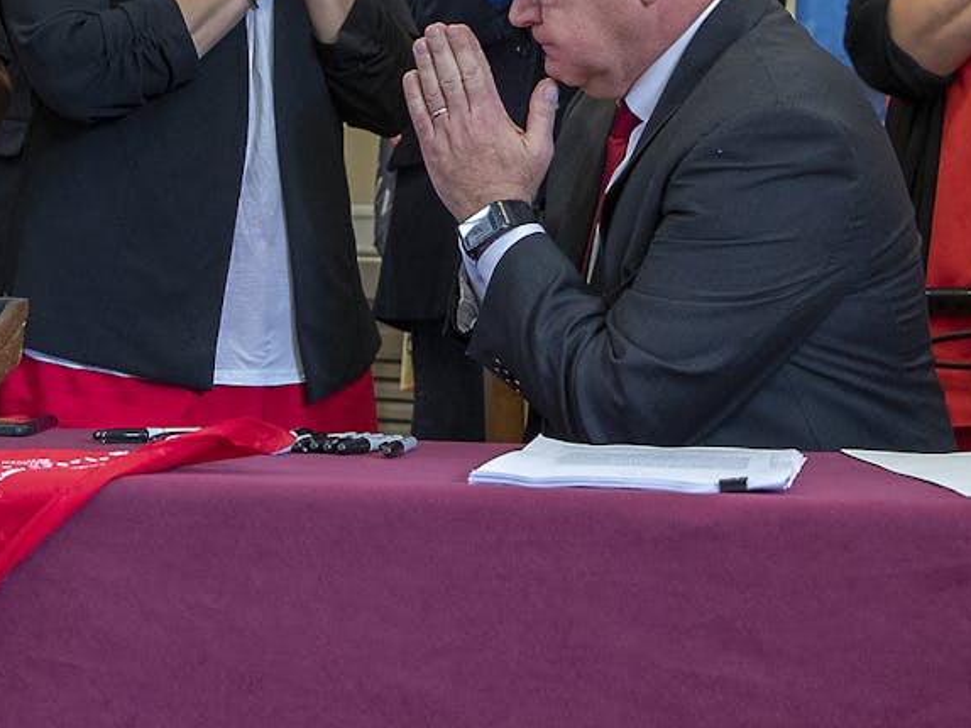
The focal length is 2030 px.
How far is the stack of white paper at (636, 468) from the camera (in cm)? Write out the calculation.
Endpoints: (487, 462), (798, 474)
Physical size ~ 23.5 cm
Size in pixels = sqrt((798 - 487)**2 + (474 - 462)**2) = 311 px
Depth = focal length * physical size / size in pixels = 2030 * 23.5 / 311 = 153.4 cm
